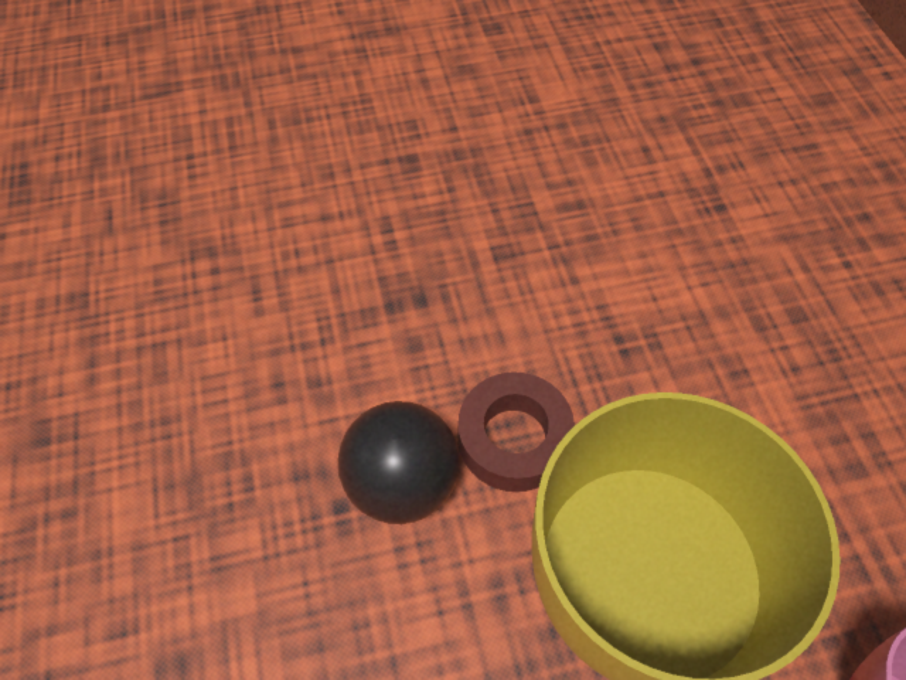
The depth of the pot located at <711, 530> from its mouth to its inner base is 6.6 centimetres.
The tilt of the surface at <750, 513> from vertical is 10°.
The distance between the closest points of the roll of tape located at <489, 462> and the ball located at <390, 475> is 0.6 centimetres.
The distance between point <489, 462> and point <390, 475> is 5.8 centimetres.
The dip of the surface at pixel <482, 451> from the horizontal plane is 0°.
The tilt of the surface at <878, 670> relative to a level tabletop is 86°.
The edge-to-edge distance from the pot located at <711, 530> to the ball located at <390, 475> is 3.9 centimetres.
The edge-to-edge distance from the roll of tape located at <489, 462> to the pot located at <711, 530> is 0.8 centimetres.
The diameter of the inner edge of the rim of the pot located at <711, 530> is 11.0 centimetres.
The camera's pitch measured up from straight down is 31°.
